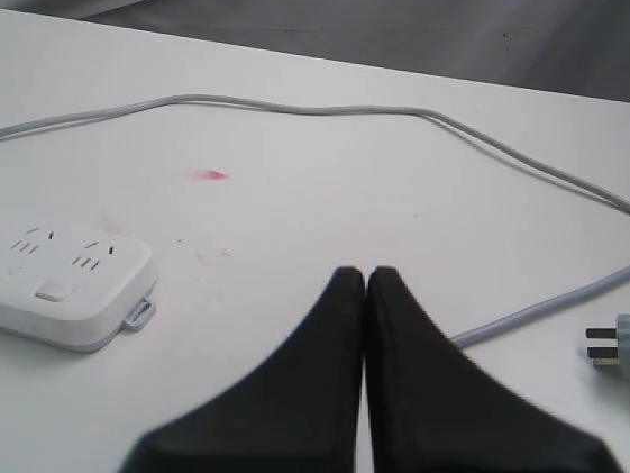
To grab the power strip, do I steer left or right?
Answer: left
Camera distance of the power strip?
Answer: 0.317 m
